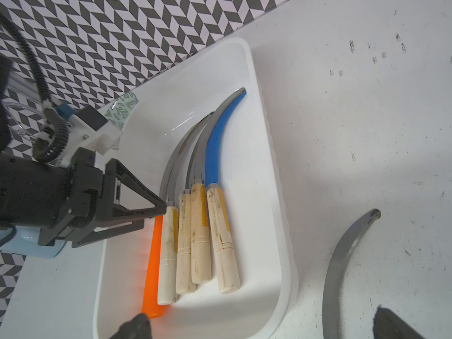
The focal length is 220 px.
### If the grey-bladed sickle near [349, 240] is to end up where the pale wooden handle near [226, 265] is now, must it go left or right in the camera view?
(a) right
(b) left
b

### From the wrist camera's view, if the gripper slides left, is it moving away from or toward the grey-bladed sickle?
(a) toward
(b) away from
b

